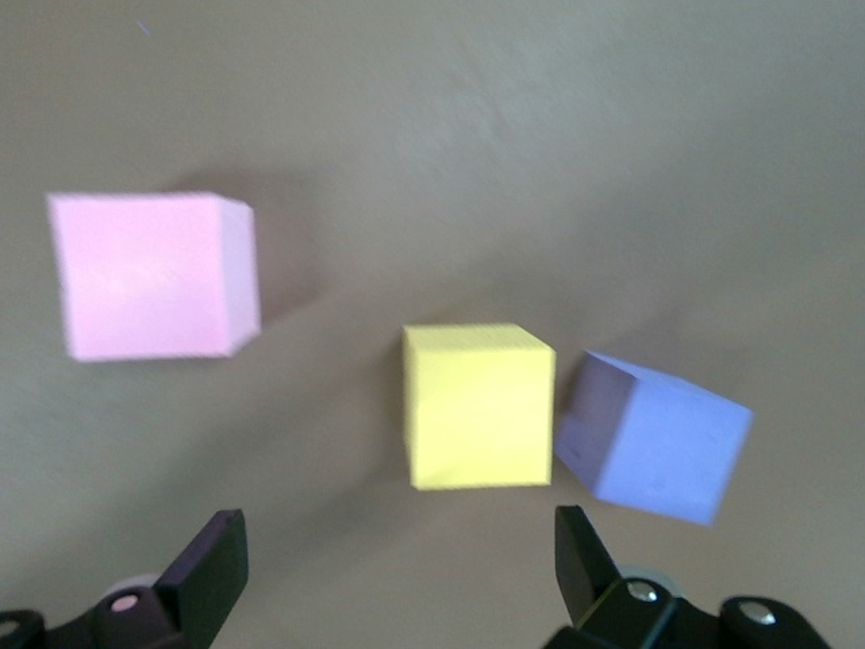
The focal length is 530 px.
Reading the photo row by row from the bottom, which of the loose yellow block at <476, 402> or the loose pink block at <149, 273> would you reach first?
the loose yellow block
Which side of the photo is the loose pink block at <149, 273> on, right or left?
left
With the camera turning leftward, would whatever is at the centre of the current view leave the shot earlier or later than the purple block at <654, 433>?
later
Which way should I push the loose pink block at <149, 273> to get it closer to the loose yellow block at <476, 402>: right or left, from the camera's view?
right
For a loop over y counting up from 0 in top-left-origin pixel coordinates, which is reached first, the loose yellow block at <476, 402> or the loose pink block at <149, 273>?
the loose pink block
